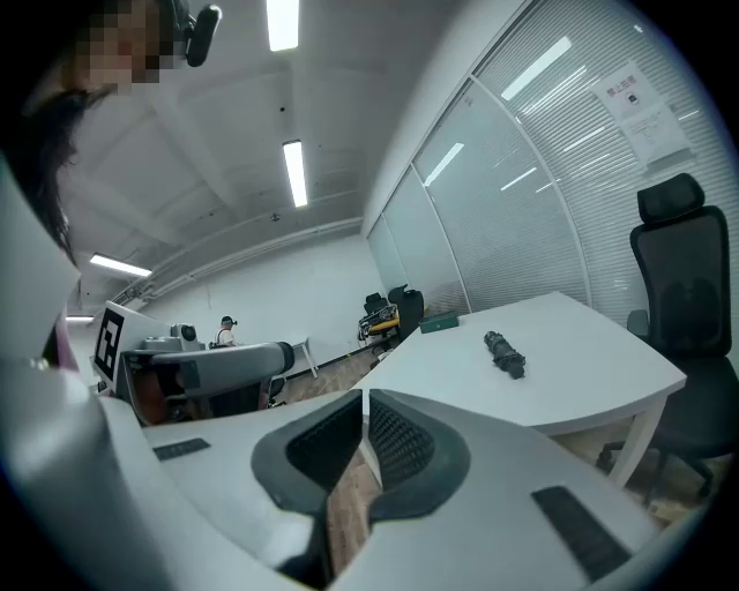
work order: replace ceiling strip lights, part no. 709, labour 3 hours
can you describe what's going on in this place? it's an office-like room with a white ceiling, strip lights and glass partitions with blinds along the right side. there's a white table with a couple of things on it and a black mesh chair next to it. someone is close by at the upper left with their face blurred, and another person in a cap is further back.
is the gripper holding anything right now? no, the jaws are empty and not gripping anything.
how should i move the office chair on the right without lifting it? hold it by the backrest and roll it slowly on its wheels, keeping clear of the table leg.
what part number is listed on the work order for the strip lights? part no. 709
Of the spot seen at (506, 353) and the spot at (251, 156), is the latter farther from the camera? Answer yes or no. Yes
